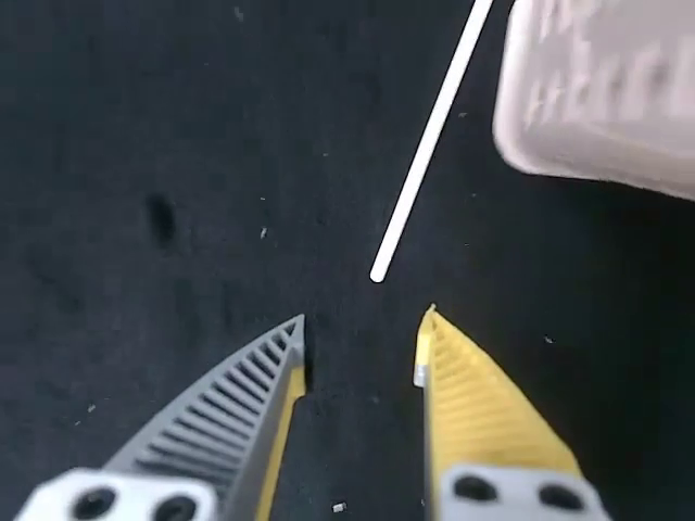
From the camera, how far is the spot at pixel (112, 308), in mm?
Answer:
I'd estimate 208 millimeters.
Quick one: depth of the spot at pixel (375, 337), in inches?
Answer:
8.2 inches or so.
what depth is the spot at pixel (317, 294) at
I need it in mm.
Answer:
That's 203 millimeters.
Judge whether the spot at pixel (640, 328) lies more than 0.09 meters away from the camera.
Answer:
yes
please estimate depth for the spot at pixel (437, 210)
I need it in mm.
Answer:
It's 194 millimeters away.
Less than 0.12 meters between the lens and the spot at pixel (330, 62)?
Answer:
no
